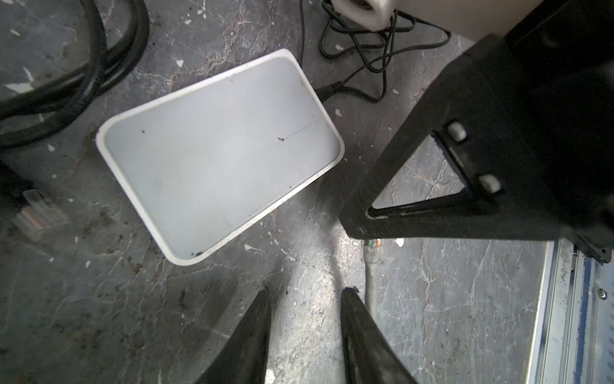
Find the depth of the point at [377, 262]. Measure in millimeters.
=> Around 147mm
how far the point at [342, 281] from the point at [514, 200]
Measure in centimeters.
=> Around 9.5cm
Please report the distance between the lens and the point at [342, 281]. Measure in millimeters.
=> Around 137mm
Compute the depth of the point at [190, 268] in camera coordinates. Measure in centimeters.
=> Around 11.1cm
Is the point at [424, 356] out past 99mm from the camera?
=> Yes
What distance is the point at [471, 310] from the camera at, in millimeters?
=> Around 166mm
